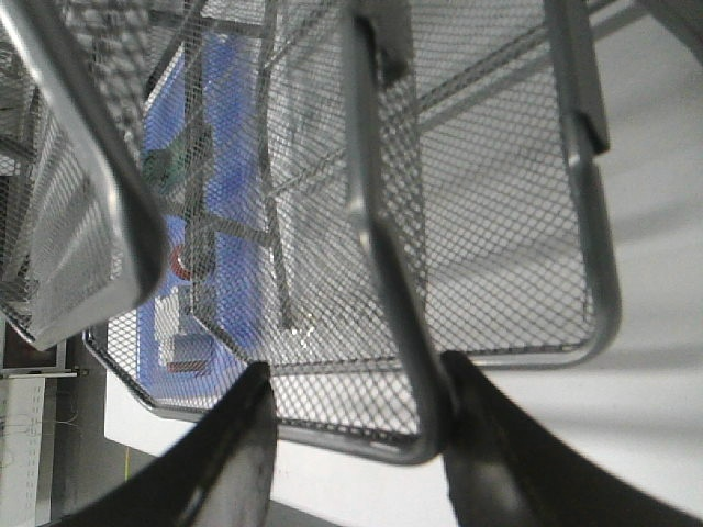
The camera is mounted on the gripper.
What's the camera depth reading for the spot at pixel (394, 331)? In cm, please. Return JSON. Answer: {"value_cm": 8.8}
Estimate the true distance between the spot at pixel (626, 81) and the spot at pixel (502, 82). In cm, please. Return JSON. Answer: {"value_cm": 4.8}
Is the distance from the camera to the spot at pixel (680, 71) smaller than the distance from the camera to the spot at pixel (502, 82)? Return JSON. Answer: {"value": true}
